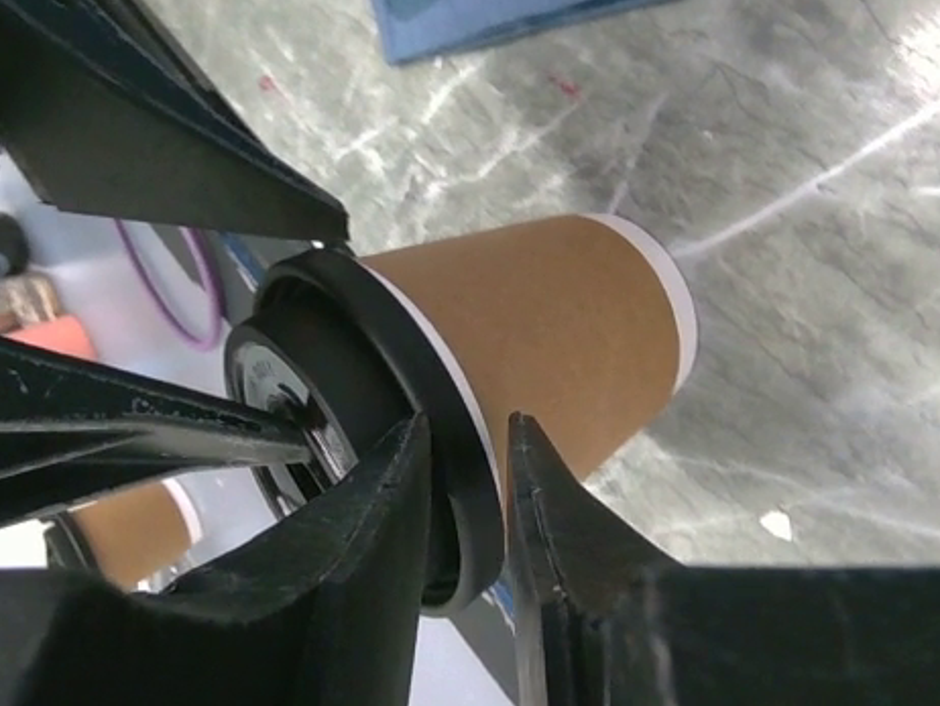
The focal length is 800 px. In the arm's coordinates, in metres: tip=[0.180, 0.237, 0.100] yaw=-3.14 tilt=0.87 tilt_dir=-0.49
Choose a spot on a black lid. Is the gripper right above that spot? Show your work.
Black lid: pixel (320, 340)
Going straight down, the gripper lands at: (467, 432)
Gap right in the picture ≈ -0.031 m
Gap up in the picture ≈ 0.010 m
Picture right, in the arm's axes = (cos(yaw), sin(yaw)) = (cos(-3.14), sin(-3.14)) = (-1.000, -0.002)
Picture up, in the arm's axes = (-sin(yaw), cos(yaw)) = (0.002, -1.000)
Move = gap right × picture right + gap up × picture up = -0.031 × (-1.000, -0.002) + 0.010 × (0.002, -1.000) = (0.031, -0.010) m
New position = tip + move = (0.180, 0.237) + (0.031, -0.010) = (0.211, 0.227) m
Length of the move = √(0.031² + (-0.010)²) = 0.033 m
Lined up (within 0.02 m)? 0.033 ≥ 0.02, so no
